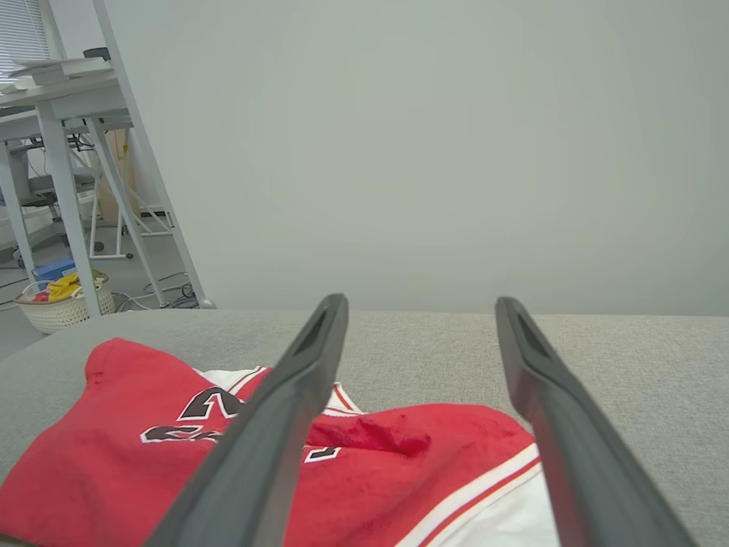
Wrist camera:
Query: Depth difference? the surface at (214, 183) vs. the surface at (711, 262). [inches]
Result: 10.7
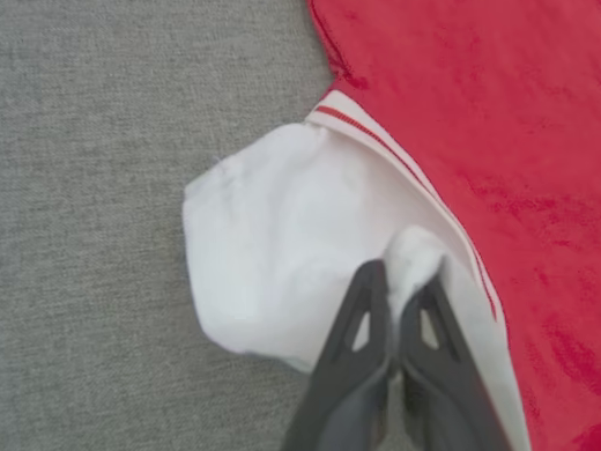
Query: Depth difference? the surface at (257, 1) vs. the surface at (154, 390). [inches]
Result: 1.8
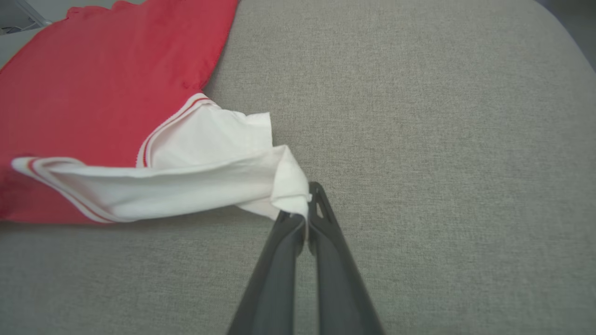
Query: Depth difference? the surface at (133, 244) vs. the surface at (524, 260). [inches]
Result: 1.1
